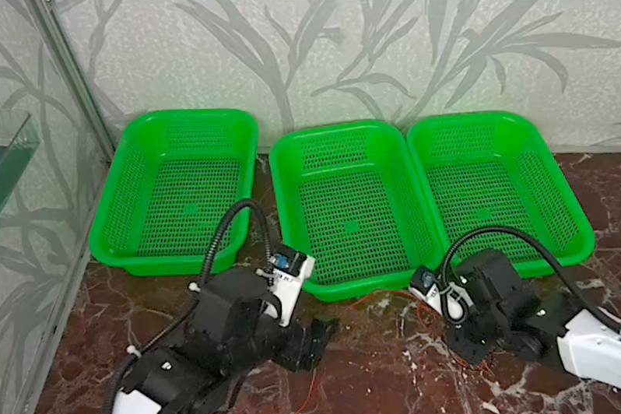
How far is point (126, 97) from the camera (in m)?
1.167
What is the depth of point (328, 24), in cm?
105.1
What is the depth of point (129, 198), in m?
1.112
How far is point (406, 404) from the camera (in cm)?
89.0
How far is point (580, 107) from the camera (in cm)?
120.9
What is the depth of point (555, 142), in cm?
127.9
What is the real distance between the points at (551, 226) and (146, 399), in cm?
79.4
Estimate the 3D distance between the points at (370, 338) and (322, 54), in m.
0.540
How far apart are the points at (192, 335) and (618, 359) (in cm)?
42.8
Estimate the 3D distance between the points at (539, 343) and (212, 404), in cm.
35.0
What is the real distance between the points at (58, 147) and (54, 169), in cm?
4.5
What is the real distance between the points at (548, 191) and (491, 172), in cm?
14.0
